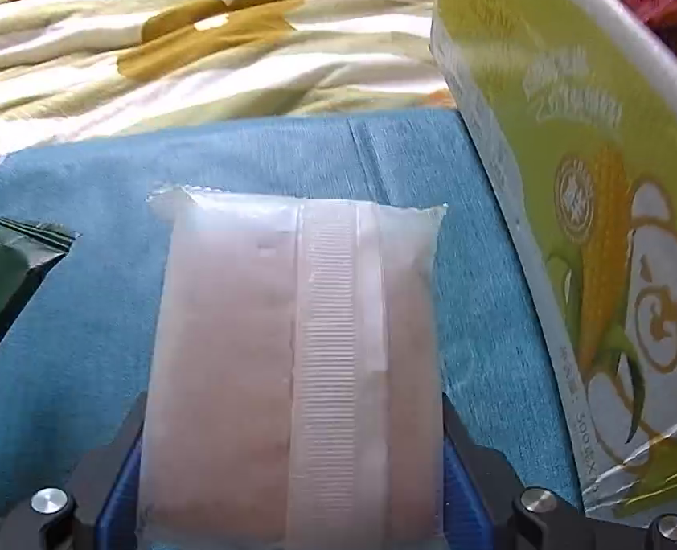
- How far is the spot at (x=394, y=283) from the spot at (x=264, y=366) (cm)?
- about 3.4 centimeters
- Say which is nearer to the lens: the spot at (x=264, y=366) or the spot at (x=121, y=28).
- the spot at (x=264, y=366)
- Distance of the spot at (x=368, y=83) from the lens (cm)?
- about 54.6 centimeters
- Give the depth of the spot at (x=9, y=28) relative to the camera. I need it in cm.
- about 63.3 centimeters
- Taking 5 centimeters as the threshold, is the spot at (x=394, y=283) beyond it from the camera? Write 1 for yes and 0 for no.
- 1
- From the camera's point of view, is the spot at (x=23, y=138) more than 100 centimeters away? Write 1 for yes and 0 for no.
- 0
